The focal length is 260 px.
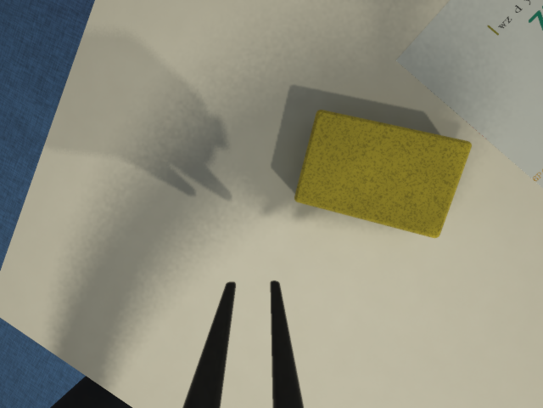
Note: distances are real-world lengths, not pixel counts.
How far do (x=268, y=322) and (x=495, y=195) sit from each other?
0.191 meters

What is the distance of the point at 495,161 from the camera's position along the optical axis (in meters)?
0.175

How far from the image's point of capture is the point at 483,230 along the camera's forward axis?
0.596ft

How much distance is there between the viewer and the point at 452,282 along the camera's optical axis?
0.189 meters

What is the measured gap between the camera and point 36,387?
1112 millimetres

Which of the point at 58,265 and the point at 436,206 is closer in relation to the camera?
the point at 436,206

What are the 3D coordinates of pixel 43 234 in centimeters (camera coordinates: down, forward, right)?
(2.8, 24.1, -21.2)

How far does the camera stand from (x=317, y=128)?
16.5cm

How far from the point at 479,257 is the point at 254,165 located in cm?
17.6

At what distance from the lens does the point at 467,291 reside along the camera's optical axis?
0.188 meters

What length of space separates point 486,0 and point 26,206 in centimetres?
39.4

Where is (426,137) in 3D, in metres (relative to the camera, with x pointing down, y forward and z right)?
(-0.040, 0.155, 0.093)

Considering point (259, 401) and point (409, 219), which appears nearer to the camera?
point (409, 219)

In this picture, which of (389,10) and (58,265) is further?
(58,265)

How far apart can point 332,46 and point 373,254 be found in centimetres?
15.3

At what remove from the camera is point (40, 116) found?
3.107 feet

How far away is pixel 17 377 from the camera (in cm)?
112.2
